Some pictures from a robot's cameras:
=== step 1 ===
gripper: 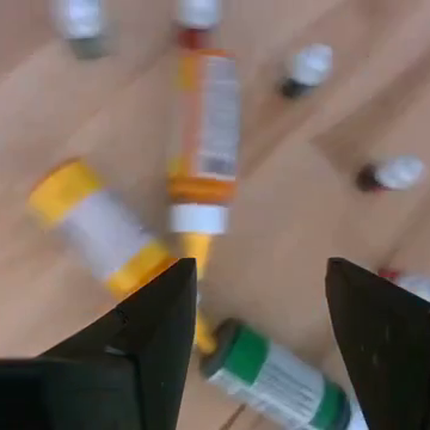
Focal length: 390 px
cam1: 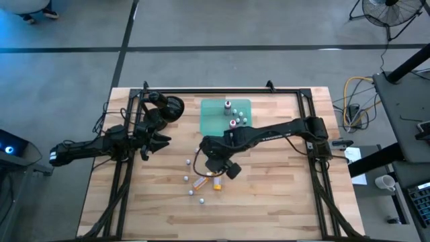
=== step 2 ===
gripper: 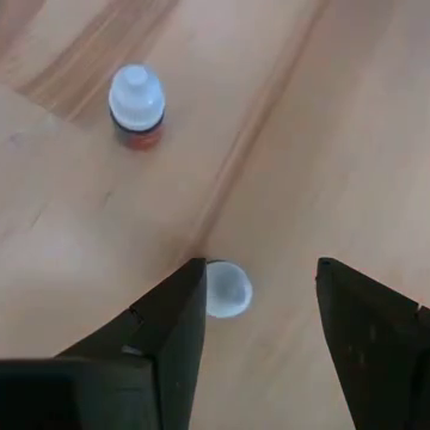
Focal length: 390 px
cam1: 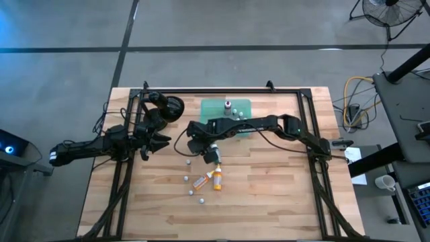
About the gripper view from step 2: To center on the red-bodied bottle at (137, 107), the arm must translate left.
